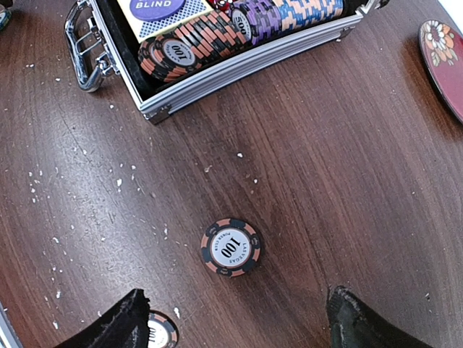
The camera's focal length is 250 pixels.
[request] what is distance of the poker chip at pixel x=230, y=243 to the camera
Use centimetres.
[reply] 16.1 centimetres.
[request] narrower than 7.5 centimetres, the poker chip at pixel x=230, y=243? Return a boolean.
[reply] True
